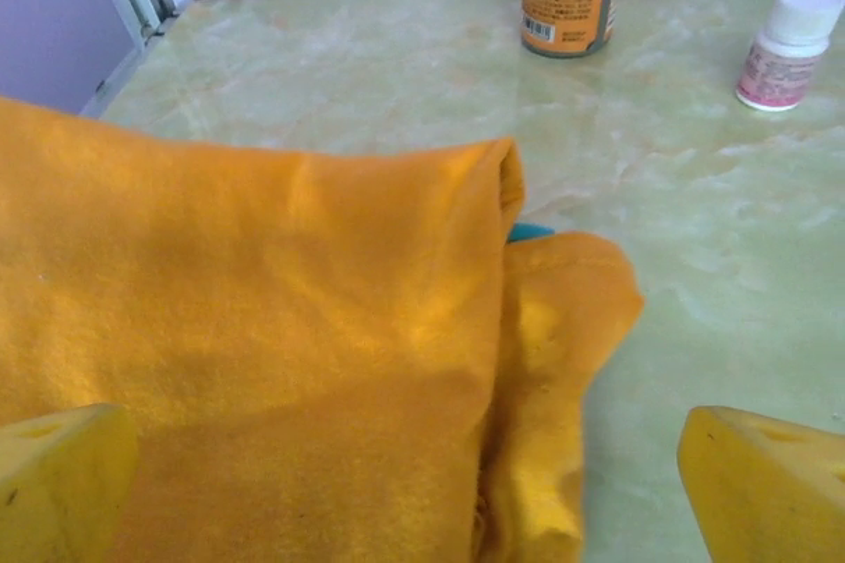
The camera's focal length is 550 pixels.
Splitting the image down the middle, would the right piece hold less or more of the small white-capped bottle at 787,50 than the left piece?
More
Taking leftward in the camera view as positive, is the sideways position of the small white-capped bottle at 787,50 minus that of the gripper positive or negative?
Negative
